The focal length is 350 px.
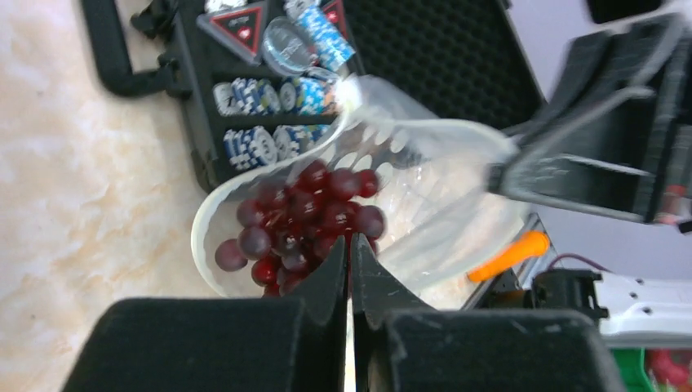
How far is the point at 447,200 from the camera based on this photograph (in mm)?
165

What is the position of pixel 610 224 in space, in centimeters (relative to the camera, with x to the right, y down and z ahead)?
(49.9, 5.4, 67.2)

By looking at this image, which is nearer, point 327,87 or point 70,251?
point 70,251

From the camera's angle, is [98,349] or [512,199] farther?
[512,199]

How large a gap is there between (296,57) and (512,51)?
283 millimetres

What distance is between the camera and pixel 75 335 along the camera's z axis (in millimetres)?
237

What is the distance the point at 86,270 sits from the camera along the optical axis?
0.251 m

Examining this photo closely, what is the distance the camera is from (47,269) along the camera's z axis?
0.782 ft

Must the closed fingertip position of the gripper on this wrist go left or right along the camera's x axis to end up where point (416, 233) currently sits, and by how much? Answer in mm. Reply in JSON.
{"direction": "right", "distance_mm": 31}

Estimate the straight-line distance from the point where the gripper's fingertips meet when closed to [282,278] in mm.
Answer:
40

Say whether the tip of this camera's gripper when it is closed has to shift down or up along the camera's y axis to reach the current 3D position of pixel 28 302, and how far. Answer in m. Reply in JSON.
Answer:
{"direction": "down", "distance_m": 0.050}

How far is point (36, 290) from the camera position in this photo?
232mm

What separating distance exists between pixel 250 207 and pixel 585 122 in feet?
0.542

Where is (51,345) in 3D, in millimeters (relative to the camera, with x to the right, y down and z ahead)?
(-196, 97, 228)

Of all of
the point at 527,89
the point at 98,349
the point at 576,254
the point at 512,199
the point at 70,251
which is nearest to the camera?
the point at 98,349

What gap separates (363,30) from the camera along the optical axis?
0.463 meters

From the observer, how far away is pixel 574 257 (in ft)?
2.360

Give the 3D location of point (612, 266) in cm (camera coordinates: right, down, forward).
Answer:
(51.7, 14.0, 69.2)

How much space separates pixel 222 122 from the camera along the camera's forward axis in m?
0.298

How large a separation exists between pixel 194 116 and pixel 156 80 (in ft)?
0.137

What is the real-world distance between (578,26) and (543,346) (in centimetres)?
74.1

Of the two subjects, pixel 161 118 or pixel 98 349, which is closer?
pixel 98 349

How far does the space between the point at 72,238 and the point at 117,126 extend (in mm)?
98

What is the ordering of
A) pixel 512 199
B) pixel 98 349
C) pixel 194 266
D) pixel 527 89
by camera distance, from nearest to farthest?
pixel 98 349
pixel 512 199
pixel 194 266
pixel 527 89

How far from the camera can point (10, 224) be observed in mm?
233

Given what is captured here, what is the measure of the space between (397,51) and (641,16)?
29.8 centimetres

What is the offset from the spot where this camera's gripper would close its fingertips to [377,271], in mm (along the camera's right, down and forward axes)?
(7, 2, -48)
